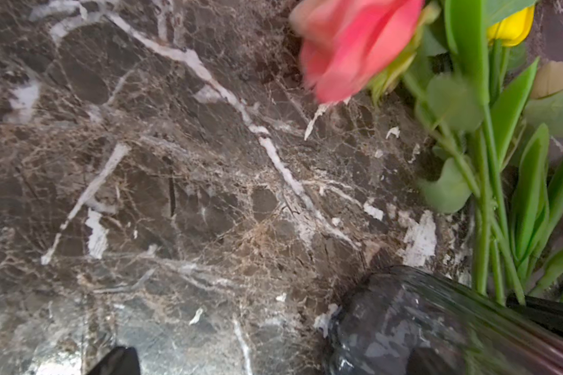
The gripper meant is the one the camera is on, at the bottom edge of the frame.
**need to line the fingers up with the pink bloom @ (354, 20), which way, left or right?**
right

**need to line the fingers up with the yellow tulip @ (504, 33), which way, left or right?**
right

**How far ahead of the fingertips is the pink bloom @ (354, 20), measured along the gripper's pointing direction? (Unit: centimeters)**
About 9.6 centimeters, forward only.

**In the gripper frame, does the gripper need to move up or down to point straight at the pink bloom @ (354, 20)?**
For pointing at the pink bloom @ (354, 20), the required vertical shift in the gripper's frame is up.

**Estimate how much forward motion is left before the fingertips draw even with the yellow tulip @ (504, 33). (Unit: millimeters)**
176 millimeters in the pointing direction.

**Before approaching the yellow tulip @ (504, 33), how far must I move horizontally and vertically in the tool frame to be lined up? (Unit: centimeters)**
It's 15.1 centimeters right and 5.8 centimeters up in the gripper's frame.

